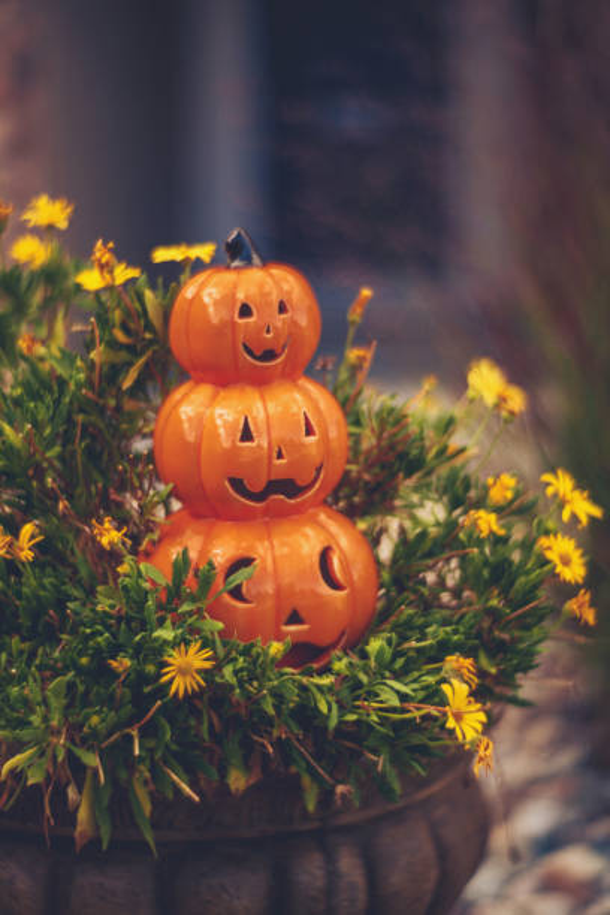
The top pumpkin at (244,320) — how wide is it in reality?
96 mm.
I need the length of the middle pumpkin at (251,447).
121 mm.
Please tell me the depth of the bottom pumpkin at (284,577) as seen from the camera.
902 mm.
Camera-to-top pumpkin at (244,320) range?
913 mm.
